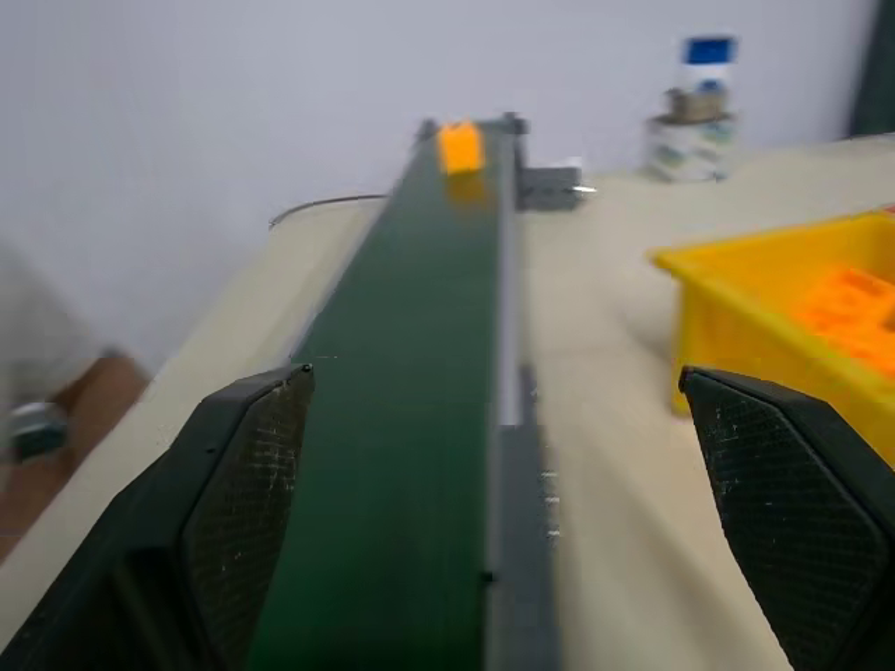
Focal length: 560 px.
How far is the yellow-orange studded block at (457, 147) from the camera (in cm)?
48.4
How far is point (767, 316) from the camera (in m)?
0.194
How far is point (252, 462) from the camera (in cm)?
7.4
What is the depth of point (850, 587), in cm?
6.1
